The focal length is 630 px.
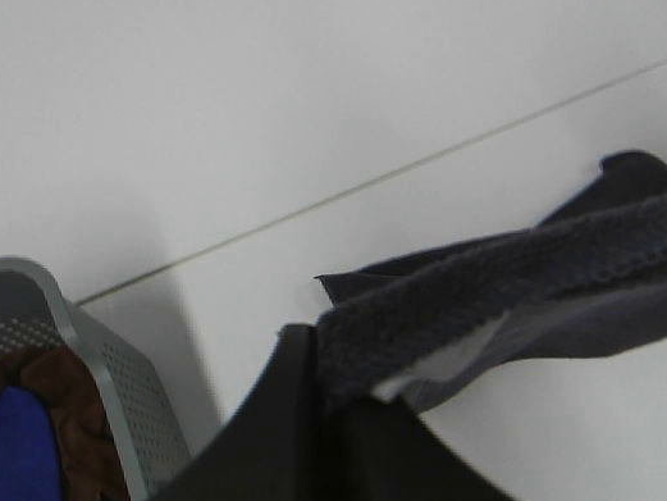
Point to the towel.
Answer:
(524, 272)

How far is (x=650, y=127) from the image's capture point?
58.6 cm

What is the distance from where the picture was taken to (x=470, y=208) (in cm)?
58.1

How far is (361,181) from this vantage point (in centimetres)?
60.4

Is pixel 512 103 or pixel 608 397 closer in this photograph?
pixel 608 397

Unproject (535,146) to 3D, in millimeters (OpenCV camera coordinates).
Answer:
(189, -97, 594)

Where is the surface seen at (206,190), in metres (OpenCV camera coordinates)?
(-0.126, -0.060, 0.624)

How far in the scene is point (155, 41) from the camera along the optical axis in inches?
27.70

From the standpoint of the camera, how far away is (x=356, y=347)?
0.09 metres

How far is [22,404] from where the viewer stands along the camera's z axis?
0.49 metres

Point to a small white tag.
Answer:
[453, 361]

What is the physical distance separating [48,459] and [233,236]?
0.784 ft

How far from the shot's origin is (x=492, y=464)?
503 millimetres

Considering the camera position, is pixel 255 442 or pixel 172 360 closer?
pixel 255 442

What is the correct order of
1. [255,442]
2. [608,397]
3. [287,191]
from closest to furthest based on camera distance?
[255,442]
[608,397]
[287,191]

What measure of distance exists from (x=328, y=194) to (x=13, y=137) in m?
0.36

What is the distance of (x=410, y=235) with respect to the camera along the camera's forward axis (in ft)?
1.90

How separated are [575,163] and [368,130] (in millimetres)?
195

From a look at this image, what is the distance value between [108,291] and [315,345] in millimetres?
532
